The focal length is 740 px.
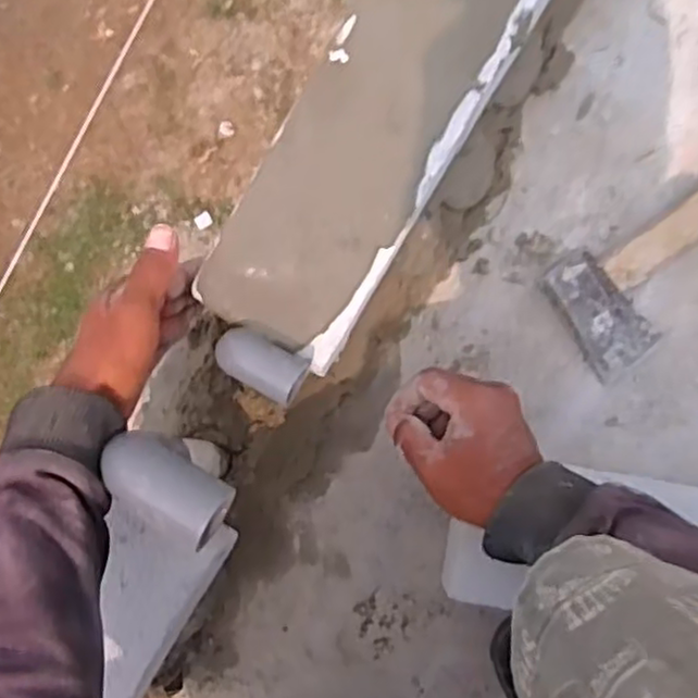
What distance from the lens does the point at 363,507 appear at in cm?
58.2

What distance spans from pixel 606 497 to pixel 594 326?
7.36 inches

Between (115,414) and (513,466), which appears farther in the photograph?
(513,466)

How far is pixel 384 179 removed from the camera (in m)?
0.472

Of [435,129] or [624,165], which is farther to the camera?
[624,165]

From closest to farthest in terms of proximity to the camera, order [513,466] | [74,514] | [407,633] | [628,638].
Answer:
[628,638] → [74,514] → [513,466] → [407,633]

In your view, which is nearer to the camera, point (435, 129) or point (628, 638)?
point (628, 638)

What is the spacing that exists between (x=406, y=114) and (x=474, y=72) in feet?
0.147

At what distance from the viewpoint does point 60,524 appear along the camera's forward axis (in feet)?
1.119

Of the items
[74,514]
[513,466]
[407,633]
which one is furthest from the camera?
[407,633]

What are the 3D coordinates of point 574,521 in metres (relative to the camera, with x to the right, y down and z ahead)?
(0.125, 0.098, 0.412)

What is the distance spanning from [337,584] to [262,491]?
0.319 ft

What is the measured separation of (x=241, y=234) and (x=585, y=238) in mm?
274

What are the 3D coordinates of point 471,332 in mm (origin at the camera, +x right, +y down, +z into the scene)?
(93, -9, 599)

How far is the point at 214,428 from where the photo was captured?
52.9cm

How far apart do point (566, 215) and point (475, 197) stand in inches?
2.91

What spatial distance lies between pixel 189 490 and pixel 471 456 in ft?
0.573

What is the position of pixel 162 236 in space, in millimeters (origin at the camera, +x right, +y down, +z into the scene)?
(-109, -62, 439)

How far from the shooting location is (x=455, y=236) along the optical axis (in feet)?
1.952

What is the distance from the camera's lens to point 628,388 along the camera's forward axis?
0.589 m

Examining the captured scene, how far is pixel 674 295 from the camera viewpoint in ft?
1.940

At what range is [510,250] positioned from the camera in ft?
1.957

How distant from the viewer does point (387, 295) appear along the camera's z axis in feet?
1.892
